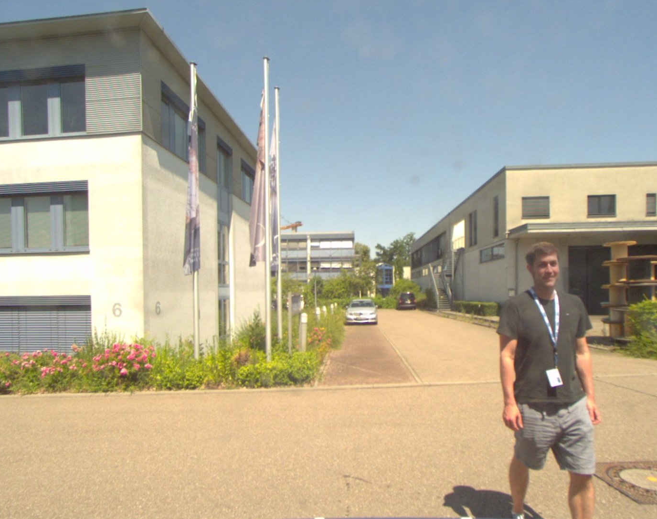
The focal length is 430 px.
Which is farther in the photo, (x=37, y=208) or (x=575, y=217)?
(x=575, y=217)

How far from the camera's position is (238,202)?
20.4 meters

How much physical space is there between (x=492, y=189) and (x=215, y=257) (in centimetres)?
2060

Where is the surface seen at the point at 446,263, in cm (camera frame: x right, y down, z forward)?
(1057, 54, 3980)

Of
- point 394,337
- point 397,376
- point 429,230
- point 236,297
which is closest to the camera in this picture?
point 397,376

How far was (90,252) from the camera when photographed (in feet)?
39.3

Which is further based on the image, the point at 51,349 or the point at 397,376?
the point at 51,349

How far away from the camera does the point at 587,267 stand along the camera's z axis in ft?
87.9

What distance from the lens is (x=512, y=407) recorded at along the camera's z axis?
8.07ft

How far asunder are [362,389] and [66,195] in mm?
9931

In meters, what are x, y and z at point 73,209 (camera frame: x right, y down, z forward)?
(-7.25, -1.37, 12.36)

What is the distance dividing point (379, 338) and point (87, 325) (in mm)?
10209

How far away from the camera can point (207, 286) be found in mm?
16309

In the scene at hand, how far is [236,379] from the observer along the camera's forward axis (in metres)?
7.91

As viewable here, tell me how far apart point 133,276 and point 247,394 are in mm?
5917

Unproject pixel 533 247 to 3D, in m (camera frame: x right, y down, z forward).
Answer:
(12.37, -0.64, 26.81)

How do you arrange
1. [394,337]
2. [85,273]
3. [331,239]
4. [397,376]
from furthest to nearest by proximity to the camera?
[331,239]
[394,337]
[85,273]
[397,376]

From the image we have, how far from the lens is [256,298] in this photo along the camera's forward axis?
22.8 metres

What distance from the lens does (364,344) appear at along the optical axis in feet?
48.8

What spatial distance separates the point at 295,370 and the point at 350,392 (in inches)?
46.4

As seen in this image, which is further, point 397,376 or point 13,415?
point 397,376

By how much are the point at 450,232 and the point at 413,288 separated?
1351 cm

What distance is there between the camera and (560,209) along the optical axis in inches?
1056
